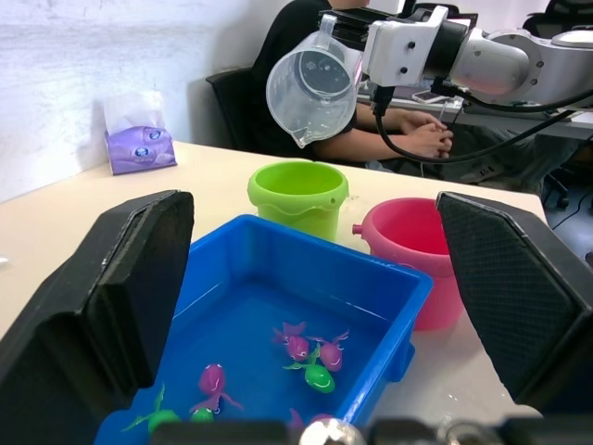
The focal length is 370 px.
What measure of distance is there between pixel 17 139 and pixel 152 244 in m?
0.70

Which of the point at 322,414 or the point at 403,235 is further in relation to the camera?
the point at 403,235

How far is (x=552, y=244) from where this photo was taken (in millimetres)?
64

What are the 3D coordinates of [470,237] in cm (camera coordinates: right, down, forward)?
(4.1, 0.4, 8.3)

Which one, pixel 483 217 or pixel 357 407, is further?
pixel 357 407

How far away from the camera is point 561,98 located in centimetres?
28.9

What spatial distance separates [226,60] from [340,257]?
80.3 cm

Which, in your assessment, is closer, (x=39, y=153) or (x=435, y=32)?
(x=435, y=32)

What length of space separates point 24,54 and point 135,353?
27.71 inches

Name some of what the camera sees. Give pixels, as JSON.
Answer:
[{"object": "tub", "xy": [389, 311]}]

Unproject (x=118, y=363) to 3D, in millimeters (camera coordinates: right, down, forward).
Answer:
(-30, 25, 63)

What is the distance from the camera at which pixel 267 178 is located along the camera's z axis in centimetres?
43.2

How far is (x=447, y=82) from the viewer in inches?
12.48

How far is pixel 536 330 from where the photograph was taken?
6.2 centimetres

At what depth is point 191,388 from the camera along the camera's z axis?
9.98 inches

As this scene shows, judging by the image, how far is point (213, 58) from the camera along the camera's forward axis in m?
0.90

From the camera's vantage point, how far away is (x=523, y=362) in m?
0.07

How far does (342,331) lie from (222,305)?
0.367 ft
